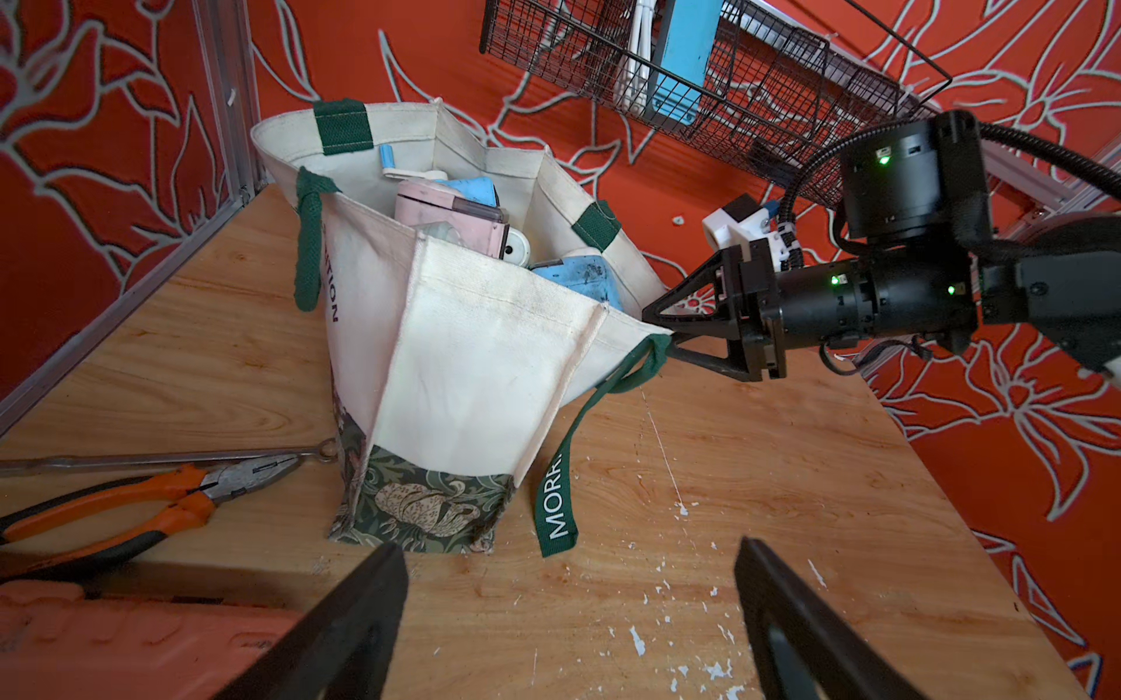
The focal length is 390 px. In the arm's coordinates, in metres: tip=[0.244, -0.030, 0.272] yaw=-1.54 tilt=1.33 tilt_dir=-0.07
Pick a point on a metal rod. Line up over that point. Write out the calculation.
Metal rod: pixel (211, 455)
Spot straight below the gripper: below the picture
Gap right in the picture: about -0.194 m
Gap up in the picture: about 0.129 m
Picture right, in the arm's axes = (cos(yaw), sin(yaw)) = (cos(-1.54), sin(-1.54)) = (0.031, -1.000)
Picture up, in the arm's axes = (-sin(yaw), cos(yaw)) = (1.000, 0.031)
Move = gap right * picture right + gap up * picture up = -0.194 * (0.031, -1.000) + 0.129 * (1.000, 0.031) = (0.123, 0.198) m
Goal = tip + move = (0.244, -0.030) + (0.123, 0.198) = (0.367, 0.168) m
Distance to move = sqrt(0.123^2 + 0.198^2) = 0.233 m
Lined up to begin with (within 0.02 m)? 0.233 >= 0.02, so no
